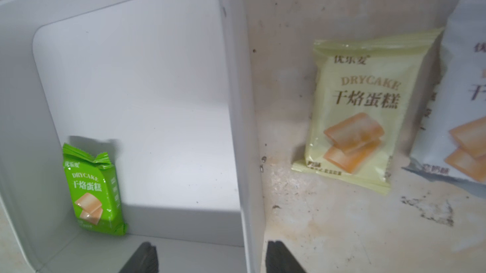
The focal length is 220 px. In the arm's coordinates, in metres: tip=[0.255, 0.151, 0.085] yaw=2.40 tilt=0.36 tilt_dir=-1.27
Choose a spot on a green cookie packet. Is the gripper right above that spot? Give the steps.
Green cookie packet: at (90, 172)
Where the gripper would land: (245, 163)
Error right in the picture ~ -0.126 m
Error up in the picture ~ -0.019 m
Picture right, in the arm's axes = (cos(yaw), sin(yaw)) = (cos(2.40), sin(2.40)) = (-0.737, 0.675)
Picture up, in the arm's axes = (-sin(yaw), cos(yaw)) = (-0.675, -0.737)
Move = error right * picture right + error up * picture up = -0.126 * (-0.737, 0.675) + (-0.019) * (-0.675, -0.737) = (0.106, -0.071) m
Target = tip + move = (0.255, 0.151) + (0.106, -0.071) = (0.361, 0.080) m
Length of the move = sqrt(0.106**2 + (-0.071)**2) = 0.128 m
Lined up (within 0.02 m)? 0.128 >= 0.02, so no
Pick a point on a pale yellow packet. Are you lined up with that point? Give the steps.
Pale yellow packet: at (368, 71)
Where the gripper would land: (245, 163)
Error right in the picture ~ 0.062 m
Error up in the picture ~ 0.065 m
Picture right, in the arm's axes = (cos(yaw), sin(yaw)) = (cos(2.40), sin(2.40)) = (-0.737, 0.675)
Picture up, in the arm's axes = (-sin(yaw), cos(yaw)) = (-0.675, -0.737)
Move = error right * picture right + error up * picture up = 0.062 * (-0.737, 0.675) + 0.065 * (-0.675, -0.737) = (-0.090, -0.006) m
Target = tip + move = (0.255, 0.151) + (-0.090, -0.006) = (0.165, 0.145) m
Length of the move = sqrt((-0.090)**2 + (-0.006)**2) = 0.090 m
Lined up (within 0.02 m)? 0.090 >= 0.02, so no
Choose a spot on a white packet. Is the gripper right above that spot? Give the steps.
White packet: at (474, 142)
Where the gripper would land: (245, 163)
Error right in the picture ~ 0.111 m
Error up in the picture ~ 0.035 m
Picture right, in the arm's axes = (cos(yaw), sin(yaw)) = (cos(2.40), sin(2.40)) = (-0.737, 0.675)
Picture up, in the arm's axes = (-sin(yaw), cos(yaw)) = (-0.675, -0.737)
Move = error right * picture right + error up * picture up = 0.111 * (-0.737, 0.675) + 0.035 * (-0.675, -0.737) = (-0.105, 0.049) m
Target = tip + move = (0.255, 0.151) + (-0.105, 0.049) = (0.150, 0.200) m
Length of the move = sqrt((-0.105)**2 + 0.049**2) = 0.116 m
Lined up (within 0.02 m)? 0.116 >= 0.02, so no
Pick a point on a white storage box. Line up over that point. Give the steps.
White storage box: at (108, 60)
Where the gripper would land: (245, 163)
Error right in the picture ~ -0.107 m
Error up in the picture ~ 0.065 m
Picture right, in the arm's axes = (cos(yaw), sin(yaw)) = (cos(2.40), sin(2.40)) = (-0.737, 0.675)
Picture up, in the arm's axes = (-sin(yaw), cos(yaw)) = (-0.675, -0.737)
Move = error right * picture right + error up * picture up = -0.107 * (-0.737, 0.675) + 0.065 * (-0.675, -0.737) = (0.035, -0.120) m
Target = tip + move = (0.255, 0.151) + (0.035, -0.120) = (0.290, 0.031) m
Length of the move = sqrt(0.035**2 + (-0.120)**2) = 0.125 m
Already lined up (within 0.02 m)? 0.125 >= 0.02, so no
